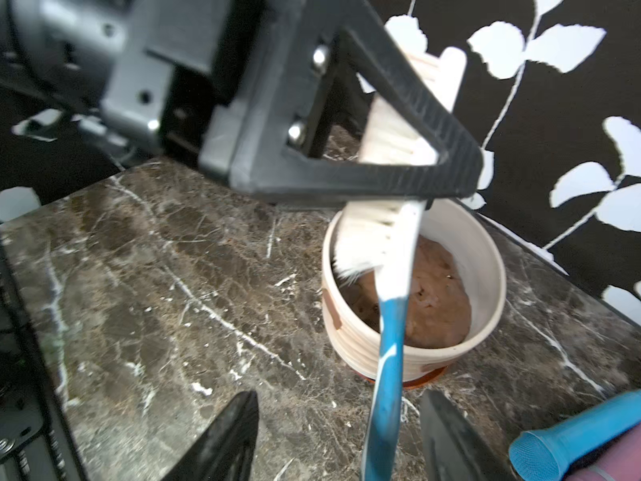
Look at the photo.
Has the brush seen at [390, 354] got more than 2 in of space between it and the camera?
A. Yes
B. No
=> A. Yes
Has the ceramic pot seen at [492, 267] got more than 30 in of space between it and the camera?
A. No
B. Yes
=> A. No
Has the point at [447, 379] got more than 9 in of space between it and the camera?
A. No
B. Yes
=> B. Yes
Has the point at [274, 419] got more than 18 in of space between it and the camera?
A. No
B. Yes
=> A. No
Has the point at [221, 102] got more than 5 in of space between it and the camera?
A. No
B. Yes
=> A. No
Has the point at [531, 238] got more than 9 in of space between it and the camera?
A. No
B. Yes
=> B. Yes
